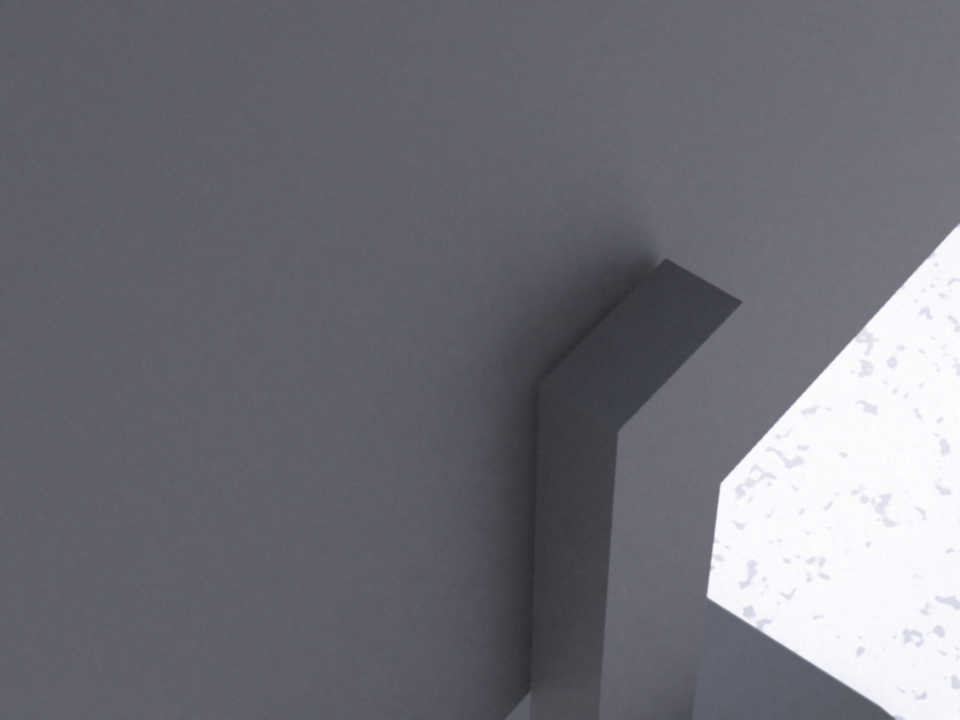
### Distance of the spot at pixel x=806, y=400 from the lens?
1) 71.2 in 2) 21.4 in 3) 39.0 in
3) 39.0 in

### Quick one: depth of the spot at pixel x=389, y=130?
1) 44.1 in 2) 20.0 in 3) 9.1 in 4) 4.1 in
2) 20.0 in

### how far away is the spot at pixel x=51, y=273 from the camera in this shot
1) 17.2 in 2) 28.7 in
1) 17.2 in

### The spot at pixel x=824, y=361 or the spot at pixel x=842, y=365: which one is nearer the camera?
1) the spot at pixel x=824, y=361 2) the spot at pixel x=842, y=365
1) the spot at pixel x=824, y=361

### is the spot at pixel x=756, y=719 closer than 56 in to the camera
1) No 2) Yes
2) Yes

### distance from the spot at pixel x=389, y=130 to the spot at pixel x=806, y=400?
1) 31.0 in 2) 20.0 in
2) 20.0 in

